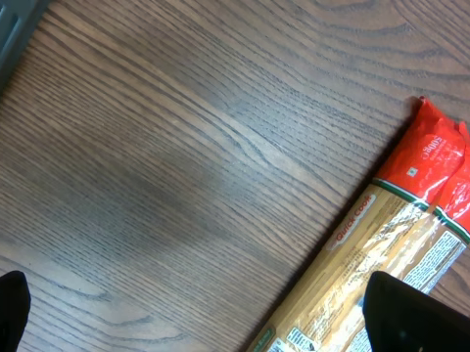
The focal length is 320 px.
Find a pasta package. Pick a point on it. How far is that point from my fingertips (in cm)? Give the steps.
Where the fingertips would meet: pixel (189, 289), depth ≈ 9.5 cm
Pasta package: pixel (431, 197), depth ≈ 21.7 cm
Forward = object depth - fingertip depth = 21.7 - 9.5 = 12.2 cm
Right of the fingertips ≈ 16.6 cm
Down from the fingertips ≈ -2.0 cm
Distance = sqrt(forward^2 + right^2 + down^2) = sqrt(12.2^2 + 16.6^2 + (-2.0)^2) = 20.7 cm
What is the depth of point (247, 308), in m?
0.251
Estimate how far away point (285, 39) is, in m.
0.223
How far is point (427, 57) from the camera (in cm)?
23.0
